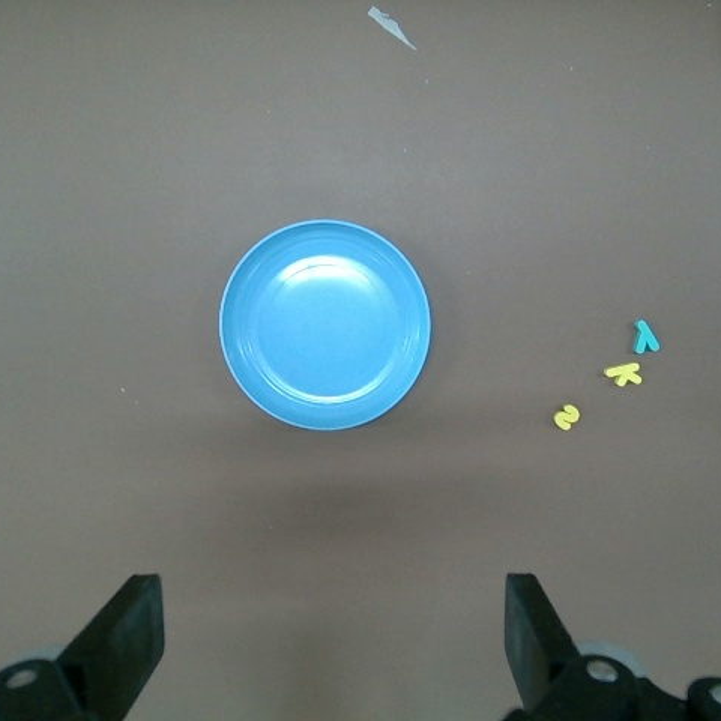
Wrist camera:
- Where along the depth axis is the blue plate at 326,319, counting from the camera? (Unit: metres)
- 0.562 metres from the camera.
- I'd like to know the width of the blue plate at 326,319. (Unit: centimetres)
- Somewhere near 19.7 centimetres.
